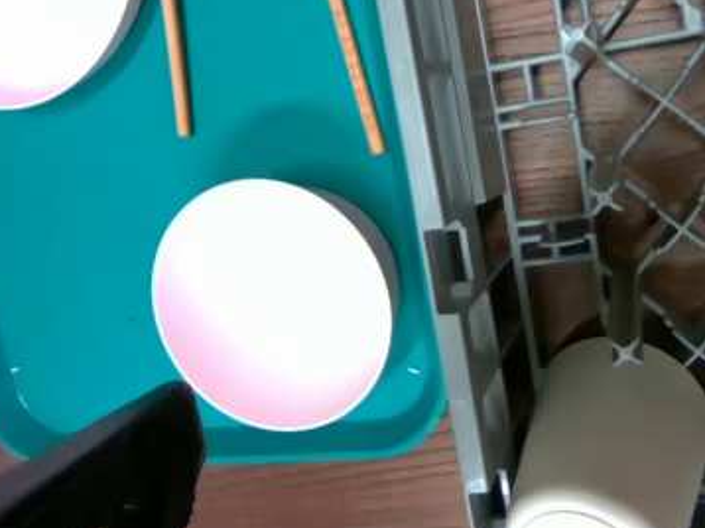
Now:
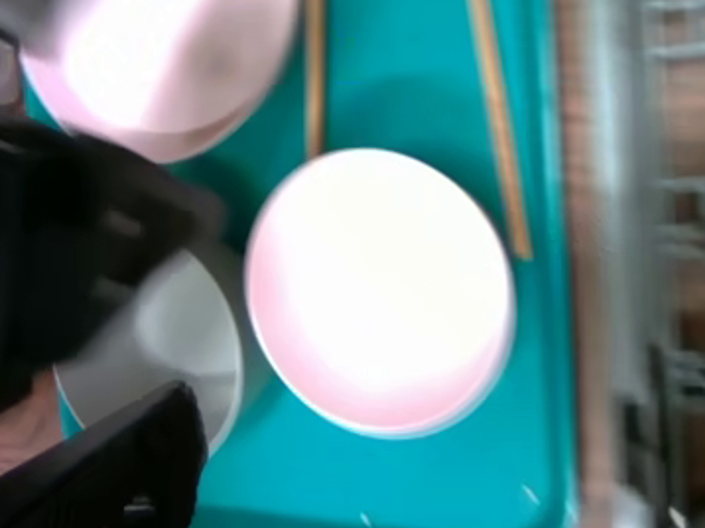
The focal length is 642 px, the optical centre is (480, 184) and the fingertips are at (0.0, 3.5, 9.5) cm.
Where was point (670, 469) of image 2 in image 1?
[523, 345]
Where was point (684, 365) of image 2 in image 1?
[525, 231]
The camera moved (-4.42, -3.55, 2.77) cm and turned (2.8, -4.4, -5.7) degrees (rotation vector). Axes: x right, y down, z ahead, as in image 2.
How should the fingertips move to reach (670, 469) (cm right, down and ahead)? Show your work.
In image 1: (523, 345)
Lens distortion: small
Without the rotation = (523, 345) rotated by (-2.8, 4.4, 5.7) degrees = (556, 386)
Disparity in x = 556 - 670 = -114 px
Pixels from centre = 556 - 480 = 76 px
Depth = (focal length × move right - pixels from centre × move ahead) / disparity = (642 × (-4.42) - 76 × 2.77) / (-114) = (-2837.64 - 210.52) / (-114) = -3048.16 / (-114) = 26.7 cm
Right of the camera = (x - centre x) × depth / focal length = (670 - 480) × 26.7 / 642 = 7.9 cm
Down from the camera = (y - centre y) × depth / focal length = (469 - 184) × 26.7 / 642 = 11.9 cm
Offset = (right, down, depth) - fingertips = (7.9, 11.9, 26.7) - (0.0, 3.5, 9.5) = (7.9, 8.4, 17.2) cm
Between the fingers? no
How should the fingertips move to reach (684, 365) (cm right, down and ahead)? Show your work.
In image 1: (525, 231)
Lens distortion: small
Without the rotation = (525, 231) rotated by (-2.8, 4.4, 5.7) degrees = (569, 270)
Disparity in x = 569 - 684 = -115 px
Pixels from centre = 569 - 480 = 89 px
Depth = (focal length × move right - pixels from centre × move ahead) / disparity = (642 × (-4.42) - 89 × 2.77) / (-115) = (-2837.64 - 246.53) / (-115) = -3084.17 / (-115) = 26.8 cm
Right of the camera = (x - centre x) × depth / focal length = (684 - 480) × 26.8 / 642 = 8.5 cm
Down from the camera = (y - centre y) × depth / focal length = (365 - 184) × 26.8 / 642 = 7.6 cm
Offset = (right, down, depth) - fingertips = (8.5, 7.6, 26.8) - (0.0, 3.5, 9.5) = (8.5, 4.1, 17.3) cm
Between the fingers? no
